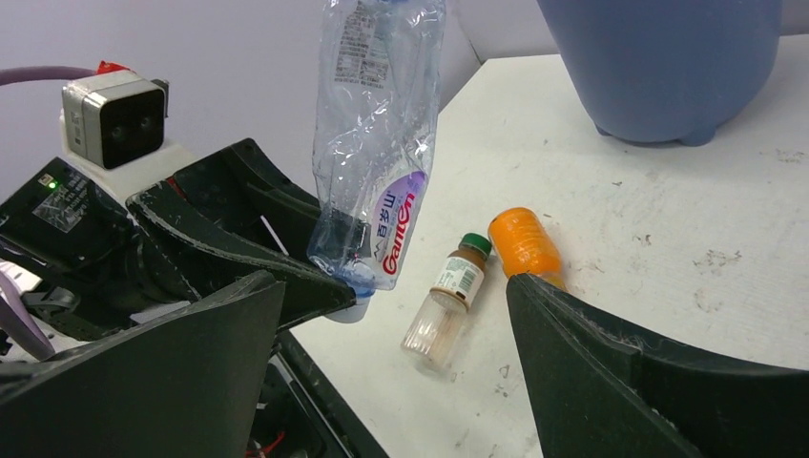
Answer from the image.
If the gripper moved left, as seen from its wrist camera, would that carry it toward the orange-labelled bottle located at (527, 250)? No.
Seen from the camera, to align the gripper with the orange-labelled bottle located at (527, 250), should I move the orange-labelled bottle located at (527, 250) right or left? Left.
